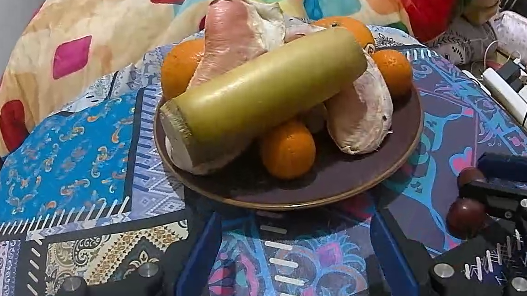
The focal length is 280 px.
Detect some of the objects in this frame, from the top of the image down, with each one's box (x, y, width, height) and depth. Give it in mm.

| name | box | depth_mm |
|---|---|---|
| orange fruit | [312, 16, 62, 37] | 202 |
| yellow-green cylindrical vegetable | [161, 28, 205, 141] | 123 |
| orange fruit | [161, 38, 43, 62] | 167 |
| orange fruit | [372, 49, 41, 49] | 184 |
| peeled pomelo segment | [325, 55, 68, 99] | 170 |
| brown plate | [154, 90, 269, 121] | 158 |
| orange fruit | [259, 119, 57, 61] | 143 |
| peeled pomelo segment | [165, 137, 83, 38] | 135 |

